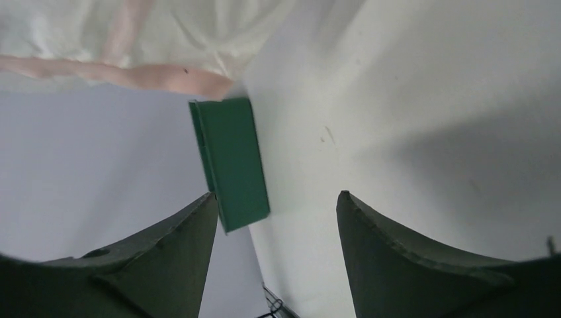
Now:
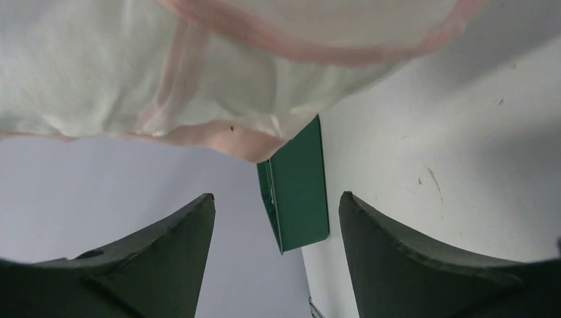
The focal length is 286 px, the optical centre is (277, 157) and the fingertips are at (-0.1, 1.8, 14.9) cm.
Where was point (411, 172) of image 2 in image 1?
[316, 135]
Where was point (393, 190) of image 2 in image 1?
[308, 152]
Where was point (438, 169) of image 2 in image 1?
[332, 124]
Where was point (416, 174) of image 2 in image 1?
[319, 135]
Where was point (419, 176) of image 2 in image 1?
[321, 136]
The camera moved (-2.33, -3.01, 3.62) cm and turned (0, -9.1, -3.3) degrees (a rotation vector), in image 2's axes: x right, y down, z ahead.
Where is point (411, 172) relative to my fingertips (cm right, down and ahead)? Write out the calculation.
In image 1: (316, 135)
Lens distortion: small
With the camera's turn undone = (316, 135) rotated by (0, 9.1, 3.3) degrees = (365, 138)
Shift in x = 365 - 411 = -46 px
Pixels from centre = 365 - 277 = 88 px
Depth = (focal length · move right - pixels from centre · move ahead) / shift = (286 · (-2.33) - 88 · 3.62) / (-46) = (-666.38 - 318.56) / (-46) = -984.94 / (-46) = 21.4 cm
Right of the camera ≈ 10.2 cm
Down from the camera ≈ 1.2 cm
From the fingertips = (right, down, depth) - fingertips = (10.2, 1.2, 21.4) - (-0.1, 1.8, 14.9) = (10.3, -0.6, 6.5) cm
Between the fingers? no
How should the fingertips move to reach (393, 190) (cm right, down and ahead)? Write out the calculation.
In image 1: (308, 152)
Lens distortion: small
With the camera's turn undone = (308, 152) rotated by (0, 9.1, 3.3) degrees = (355, 155)
Shift in x = 355 - 393 = -38 px
Pixels from centre = 355 - 277 = 78 px
Depth = (focal length · move right - pixels from centre · move ahead) / shift = (286 · (-2.33) - 78 · 3.62) / (-38) = (-666.38 - 282.36) / (-38) = -948.74 / (-38) = 25.0 cm
Right of the camera ≈ 10.3 cm
Down from the camera ≈ 2.9 cm
From the fingertips = (right, down, depth) - fingertips = (10.3, 2.9, 25.0) - (-0.1, 1.8, 14.9) = (10.4, 1.1, 10.1) cm
Between the fingers? no
